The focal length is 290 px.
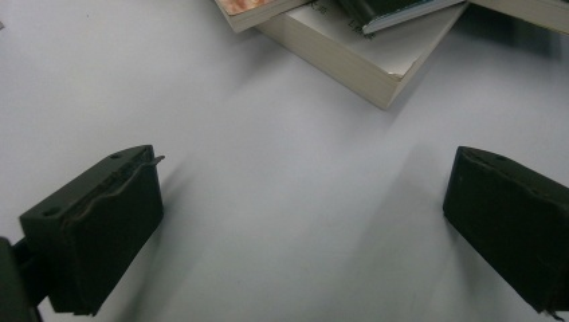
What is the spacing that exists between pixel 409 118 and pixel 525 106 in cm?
4.6

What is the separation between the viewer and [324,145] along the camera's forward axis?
4.09 inches

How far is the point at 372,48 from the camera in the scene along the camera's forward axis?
0.099 meters

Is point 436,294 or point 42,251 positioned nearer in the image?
point 42,251

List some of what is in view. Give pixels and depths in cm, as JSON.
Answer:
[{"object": "piled magazines", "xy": [349, 55], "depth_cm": 10.0}]

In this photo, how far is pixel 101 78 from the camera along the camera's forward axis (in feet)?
0.378

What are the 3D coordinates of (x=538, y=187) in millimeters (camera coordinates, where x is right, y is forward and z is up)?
(54, 61, -6)

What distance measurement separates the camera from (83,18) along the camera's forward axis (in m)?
0.128

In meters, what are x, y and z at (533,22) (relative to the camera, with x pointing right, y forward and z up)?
(0.089, 0.103, 0.049)

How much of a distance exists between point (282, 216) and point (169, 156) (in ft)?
0.148

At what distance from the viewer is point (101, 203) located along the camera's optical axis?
6.0 centimetres

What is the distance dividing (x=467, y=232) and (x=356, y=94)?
0.061 meters

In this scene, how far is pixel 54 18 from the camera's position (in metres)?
0.128

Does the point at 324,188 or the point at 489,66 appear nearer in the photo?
the point at 324,188

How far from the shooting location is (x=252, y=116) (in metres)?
0.108

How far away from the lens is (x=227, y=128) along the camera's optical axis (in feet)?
0.349

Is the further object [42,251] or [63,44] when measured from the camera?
[63,44]

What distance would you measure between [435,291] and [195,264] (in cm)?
7.2
